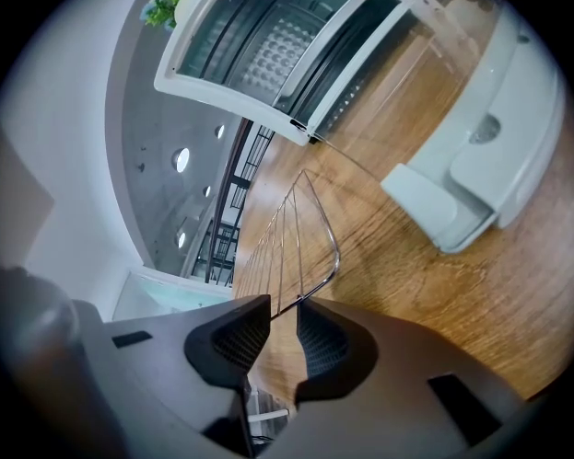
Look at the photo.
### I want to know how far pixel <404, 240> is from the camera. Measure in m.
0.073 m

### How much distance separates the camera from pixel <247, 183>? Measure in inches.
43.9 in

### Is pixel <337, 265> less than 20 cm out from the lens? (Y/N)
Y

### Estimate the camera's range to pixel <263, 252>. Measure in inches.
12.0 in

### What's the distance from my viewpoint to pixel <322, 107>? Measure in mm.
156 mm

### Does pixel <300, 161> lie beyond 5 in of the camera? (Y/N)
Y

